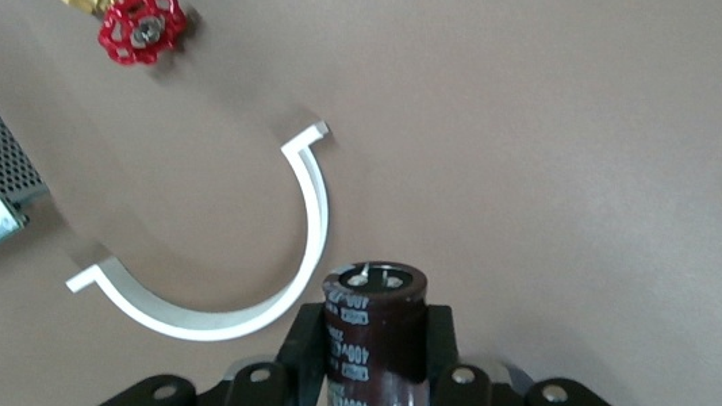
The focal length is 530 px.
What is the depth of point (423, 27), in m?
0.32
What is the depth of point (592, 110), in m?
0.33
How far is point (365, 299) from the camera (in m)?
0.14
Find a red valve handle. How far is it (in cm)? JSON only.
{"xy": [142, 26], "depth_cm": 29.7}
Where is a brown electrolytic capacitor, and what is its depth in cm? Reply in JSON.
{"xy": [373, 298], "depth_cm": 13.6}
